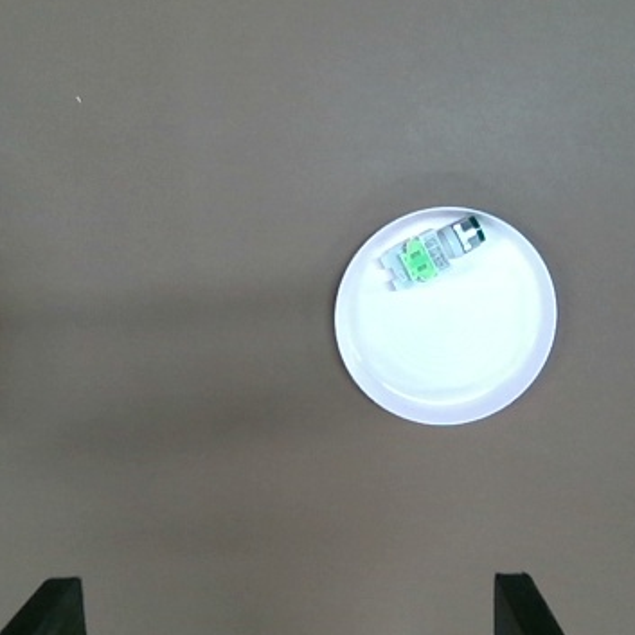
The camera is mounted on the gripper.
Could you tell me how far to the left or right the small green-and-grey component at pixel (421, 259) is from the fingers? 8.4 centimetres to the right to line up with the small green-and-grey component at pixel (421, 259).
up or down in the picture so the gripper points at the small green-and-grey component at pixel (421, 259) I'd say up.
Measured only along the gripper's pointing direction, how far away from the fingertips is the small green-and-grey component at pixel (421, 259)? Something like 40.5 centimetres.
